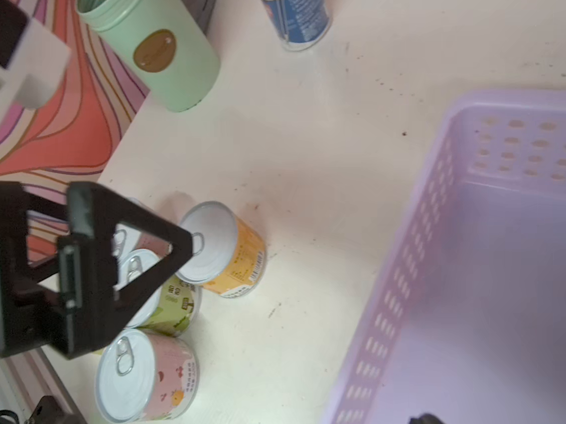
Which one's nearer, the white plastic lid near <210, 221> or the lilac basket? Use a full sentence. From the camera's viewpoint, the closer of the white plastic lid near <210, 221> and the lilac basket is the lilac basket.
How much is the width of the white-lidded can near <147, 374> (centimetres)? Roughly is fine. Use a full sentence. The real width of the white-lidded can near <147, 374> is roughly 9 centimeters.
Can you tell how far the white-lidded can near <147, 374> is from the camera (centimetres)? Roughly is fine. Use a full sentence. The z-distance from the camera to the white-lidded can near <147, 374> is 29 centimeters.
